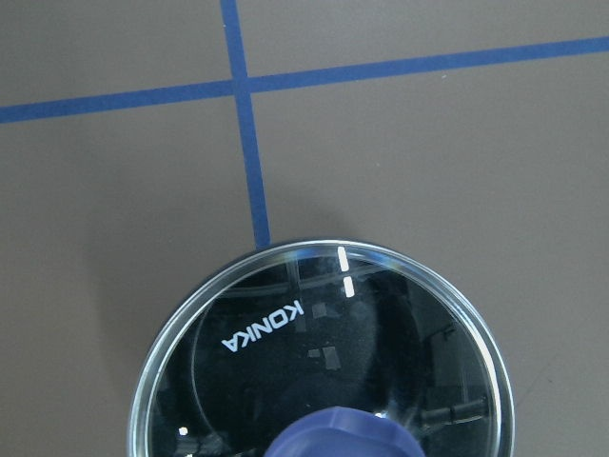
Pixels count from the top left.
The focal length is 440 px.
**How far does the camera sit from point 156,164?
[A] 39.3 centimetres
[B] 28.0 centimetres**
B

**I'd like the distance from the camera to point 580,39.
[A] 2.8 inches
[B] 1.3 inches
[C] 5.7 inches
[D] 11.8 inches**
D

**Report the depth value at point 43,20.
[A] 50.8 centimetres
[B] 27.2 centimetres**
B

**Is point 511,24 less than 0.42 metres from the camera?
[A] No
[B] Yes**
B

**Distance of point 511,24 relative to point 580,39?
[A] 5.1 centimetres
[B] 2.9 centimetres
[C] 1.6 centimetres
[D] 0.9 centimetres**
A

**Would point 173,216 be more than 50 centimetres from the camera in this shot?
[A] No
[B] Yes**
A

